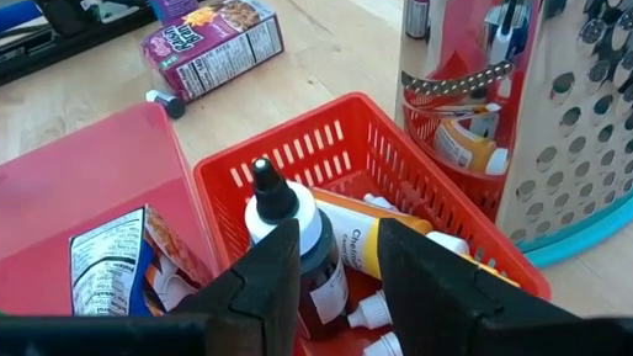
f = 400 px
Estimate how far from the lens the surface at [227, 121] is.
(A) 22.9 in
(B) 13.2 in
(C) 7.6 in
B
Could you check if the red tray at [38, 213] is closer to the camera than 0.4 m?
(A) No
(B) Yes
B
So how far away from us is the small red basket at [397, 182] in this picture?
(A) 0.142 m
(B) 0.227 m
B
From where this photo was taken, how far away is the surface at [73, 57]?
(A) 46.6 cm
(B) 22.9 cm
A
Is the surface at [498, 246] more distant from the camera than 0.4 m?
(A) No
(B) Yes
A
